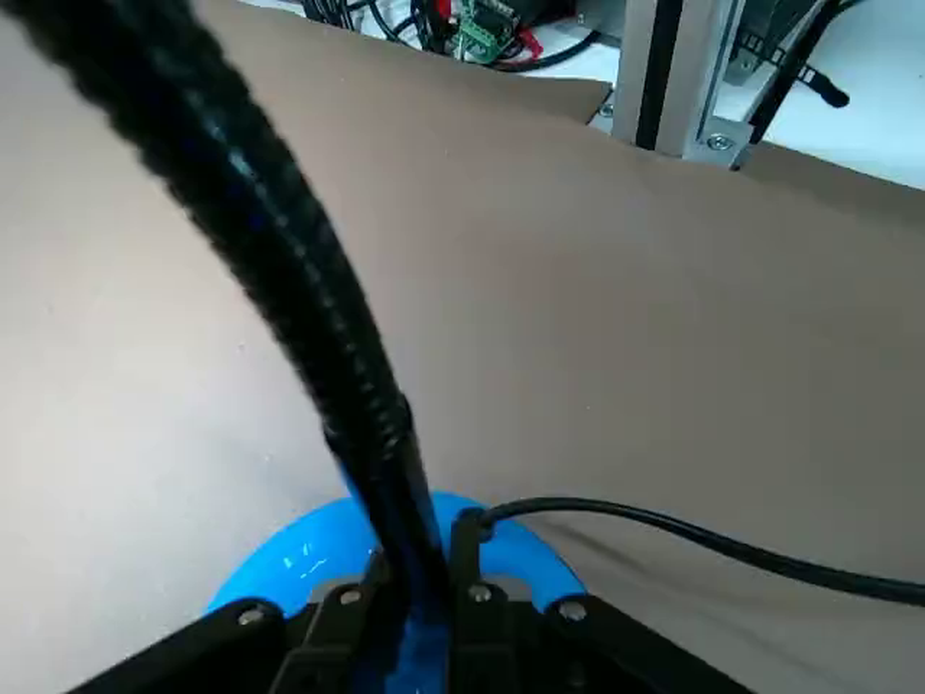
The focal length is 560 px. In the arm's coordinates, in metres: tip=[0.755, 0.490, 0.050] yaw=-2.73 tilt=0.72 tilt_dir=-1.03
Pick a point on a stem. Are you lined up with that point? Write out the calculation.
Stem: pixel (262, 260)
Where the gripper would land if lowered straight down: (433, 545)
Error right in the image ≈ 0.003 m
Error up in the image ≈ -0.005 m, after correcting for the viewing angle (in raw pixels, the point is above the landing spot)
Image right, in the arm's axes = (cos(yaw), sin(yaw)) = (cos(-2.73), sin(-2.73)) = (-0.916, -0.400)
Image up, in the arm's axes = (-sin(yaw), cos(yaw)) = (0.400, -0.916)
Move = error right × image right + error up × image up = 0.003 × (-0.916, -0.400) + (-0.005) × (0.400, -0.916) = (-0.005, 0.003) m
Goal = tip + move = (0.755, 0.490) + (-0.005, 0.003) = (0.750, 0.493) m
Distance to move = √((-0.005)² + 0.003²) = 0.006 m
Lined up (within 0.02 m)? 0.006 < 0.02, so yes
